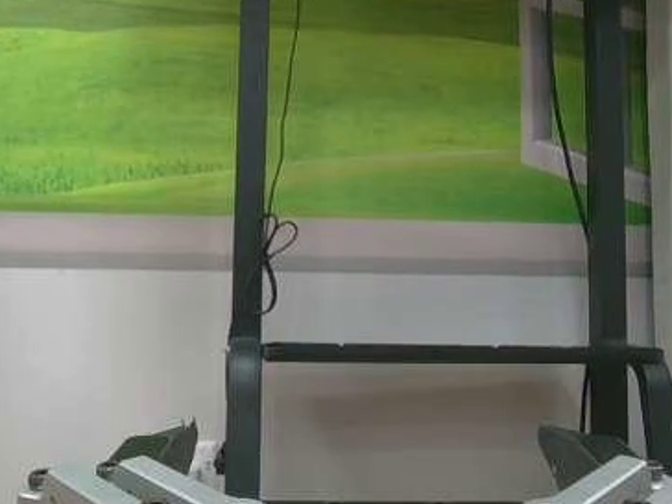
1. Point to a black TV stand, then give the depth in inches. Answer in JSON.
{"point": [438, 351], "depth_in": 32.1}
2. Need depth of the spot at pixel (482, 139) from the camera. (Unit: inches) Answer in JSON.
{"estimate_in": 45.4}
